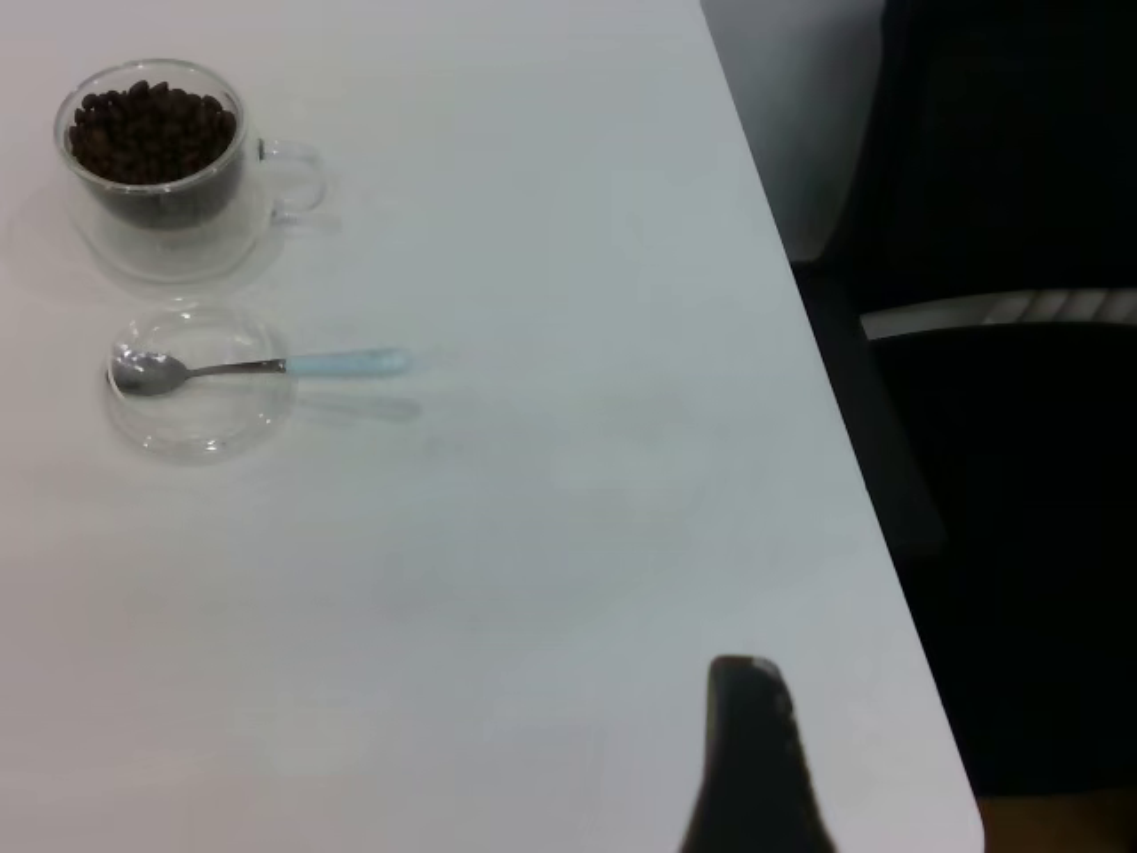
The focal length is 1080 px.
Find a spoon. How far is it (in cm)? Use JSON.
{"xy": [144, 374], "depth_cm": 52.6}
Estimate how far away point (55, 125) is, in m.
0.51
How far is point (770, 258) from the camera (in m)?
0.61
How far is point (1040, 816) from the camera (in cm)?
102.5
